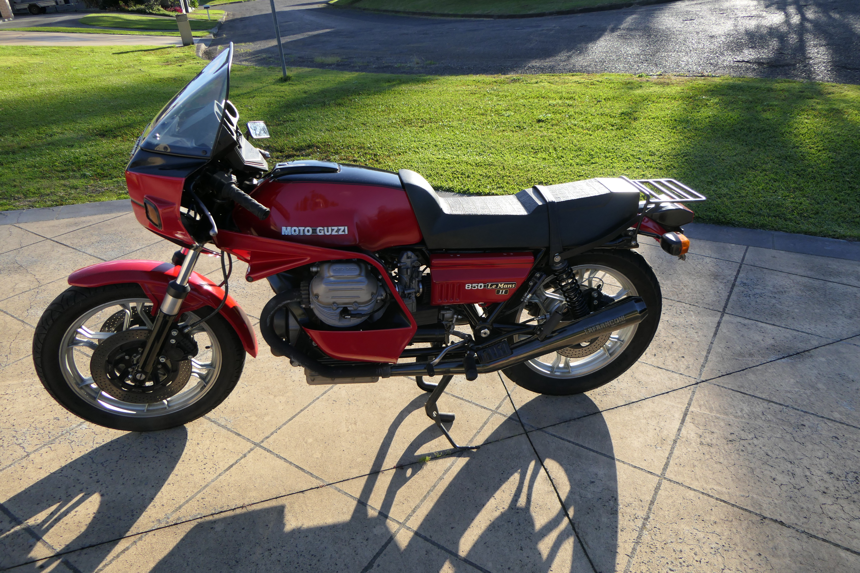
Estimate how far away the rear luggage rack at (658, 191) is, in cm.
194.4
